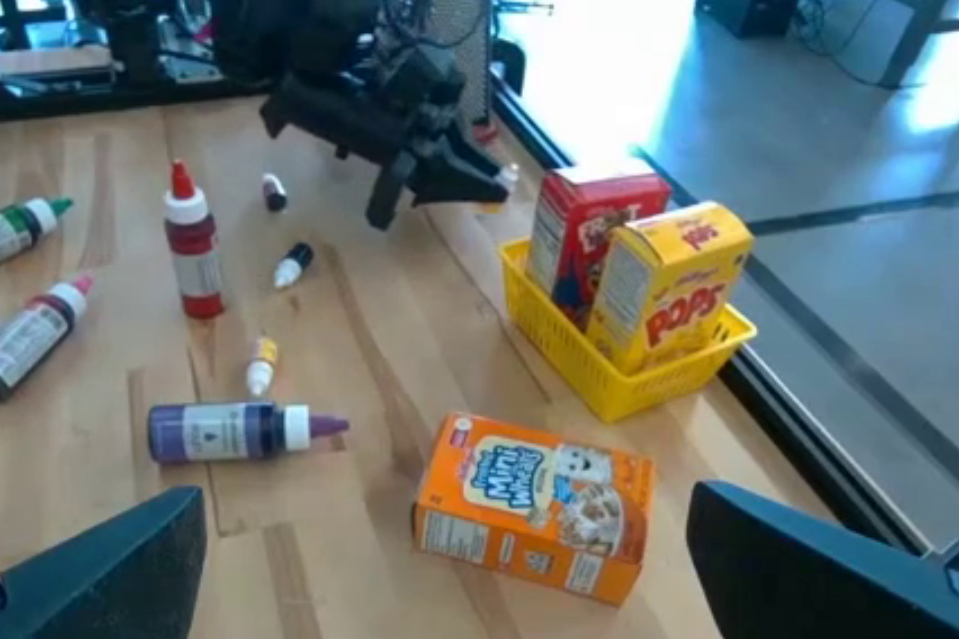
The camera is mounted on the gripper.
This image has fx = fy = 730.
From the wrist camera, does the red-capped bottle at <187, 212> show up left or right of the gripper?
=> left
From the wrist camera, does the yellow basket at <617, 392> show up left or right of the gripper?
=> right
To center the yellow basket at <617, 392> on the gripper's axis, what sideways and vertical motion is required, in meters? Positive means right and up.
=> 0.128, -0.104
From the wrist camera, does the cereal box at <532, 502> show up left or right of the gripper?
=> right
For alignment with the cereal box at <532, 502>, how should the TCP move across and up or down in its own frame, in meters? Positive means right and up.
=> 0.062, -0.135
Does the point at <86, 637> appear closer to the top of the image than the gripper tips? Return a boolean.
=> false
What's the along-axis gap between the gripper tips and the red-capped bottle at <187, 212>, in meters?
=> 0.405
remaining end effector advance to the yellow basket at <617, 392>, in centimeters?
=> 33.5
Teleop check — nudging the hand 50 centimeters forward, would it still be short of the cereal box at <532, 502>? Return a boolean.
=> false
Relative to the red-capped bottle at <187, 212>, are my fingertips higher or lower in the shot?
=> lower
